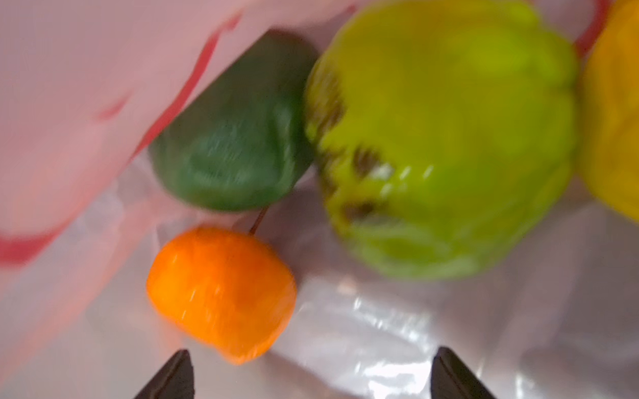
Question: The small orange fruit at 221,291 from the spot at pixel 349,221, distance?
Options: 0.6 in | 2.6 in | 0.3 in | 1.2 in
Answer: 2.6 in

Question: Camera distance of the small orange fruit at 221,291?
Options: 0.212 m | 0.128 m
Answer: 0.128 m

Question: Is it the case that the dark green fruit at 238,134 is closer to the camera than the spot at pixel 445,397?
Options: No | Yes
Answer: No

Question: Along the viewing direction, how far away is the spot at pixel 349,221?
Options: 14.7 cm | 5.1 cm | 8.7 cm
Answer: 8.7 cm

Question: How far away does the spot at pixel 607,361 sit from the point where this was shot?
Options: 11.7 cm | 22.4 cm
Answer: 11.7 cm

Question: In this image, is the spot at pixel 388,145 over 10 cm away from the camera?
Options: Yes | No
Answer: No

